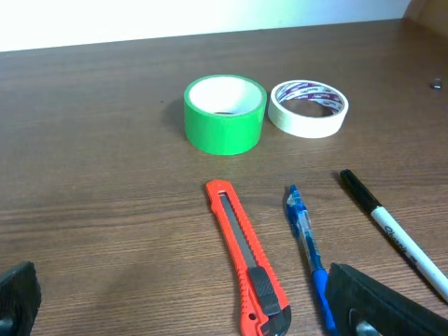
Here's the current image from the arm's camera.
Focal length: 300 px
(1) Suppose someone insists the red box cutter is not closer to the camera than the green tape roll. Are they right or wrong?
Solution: Wrong.
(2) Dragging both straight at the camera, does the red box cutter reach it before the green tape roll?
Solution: Yes.
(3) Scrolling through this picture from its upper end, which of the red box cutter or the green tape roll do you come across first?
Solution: The green tape roll.
